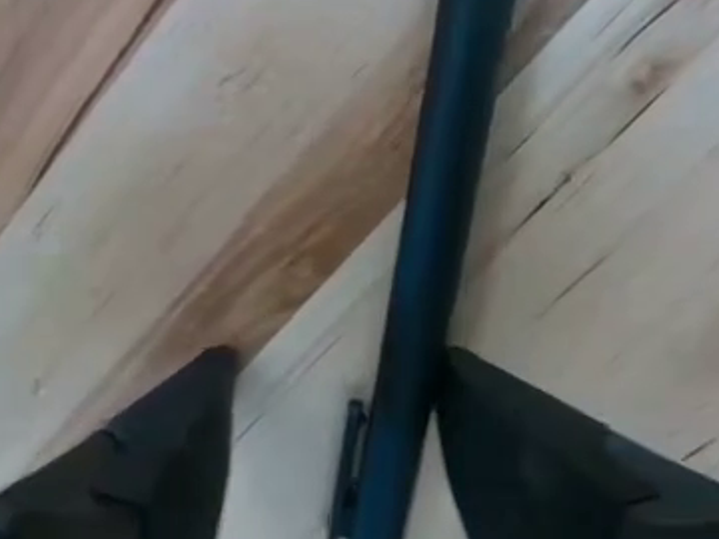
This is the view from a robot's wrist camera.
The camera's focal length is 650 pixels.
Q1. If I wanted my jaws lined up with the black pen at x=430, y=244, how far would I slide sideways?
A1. Maybe 0.4 inches right.

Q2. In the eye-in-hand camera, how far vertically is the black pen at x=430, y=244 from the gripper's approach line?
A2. 1.1 inches up in the wrist view.

